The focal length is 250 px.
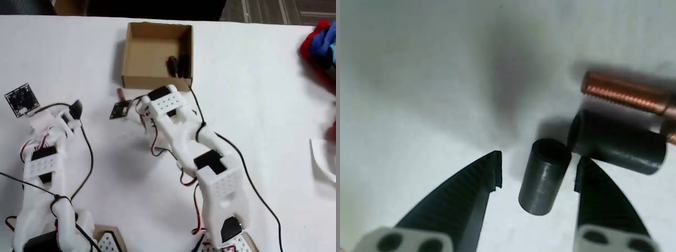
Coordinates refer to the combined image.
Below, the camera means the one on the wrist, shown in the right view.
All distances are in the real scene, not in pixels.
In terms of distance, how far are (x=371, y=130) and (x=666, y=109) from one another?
0.14m

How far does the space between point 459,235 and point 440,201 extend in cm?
1.9

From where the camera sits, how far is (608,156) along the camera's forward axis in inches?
3.83

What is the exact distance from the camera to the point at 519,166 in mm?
130

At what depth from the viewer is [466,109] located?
0.387 ft

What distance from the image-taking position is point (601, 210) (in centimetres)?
8.8

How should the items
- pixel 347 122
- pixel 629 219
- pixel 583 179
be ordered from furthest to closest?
pixel 347 122 > pixel 583 179 > pixel 629 219

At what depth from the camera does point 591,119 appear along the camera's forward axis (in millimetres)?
97

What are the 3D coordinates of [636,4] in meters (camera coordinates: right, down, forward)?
(0.044, -0.042, 0.085)

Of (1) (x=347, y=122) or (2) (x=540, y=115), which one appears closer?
(2) (x=540, y=115)

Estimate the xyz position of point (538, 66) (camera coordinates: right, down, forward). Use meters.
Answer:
(0.012, -0.024, 0.102)

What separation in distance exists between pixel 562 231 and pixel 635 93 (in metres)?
0.09

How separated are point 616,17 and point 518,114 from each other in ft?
0.18

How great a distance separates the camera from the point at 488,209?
0.491ft

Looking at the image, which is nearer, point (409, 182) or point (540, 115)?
point (540, 115)

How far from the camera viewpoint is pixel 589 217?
85 mm

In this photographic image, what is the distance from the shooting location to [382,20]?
0.10 meters
